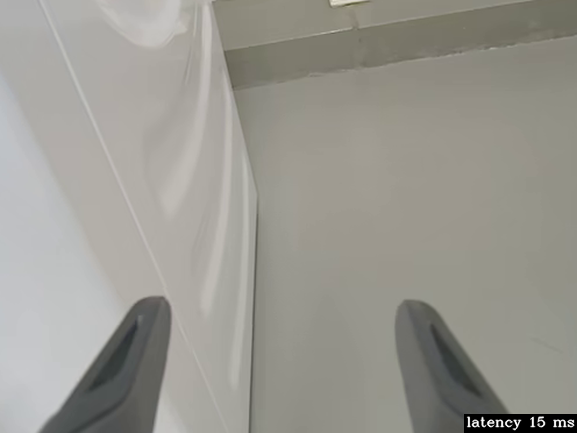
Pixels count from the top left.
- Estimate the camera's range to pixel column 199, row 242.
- Estimated at 0.387 metres.
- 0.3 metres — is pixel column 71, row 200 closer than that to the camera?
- Yes
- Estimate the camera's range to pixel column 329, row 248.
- 0.614 metres.
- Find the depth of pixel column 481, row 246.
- About 0.583 metres.
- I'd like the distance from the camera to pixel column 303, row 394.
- Roughly 0.481 metres from the viewpoint.
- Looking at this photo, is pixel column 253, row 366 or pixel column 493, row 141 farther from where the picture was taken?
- Pixel column 493, row 141 is deeper.
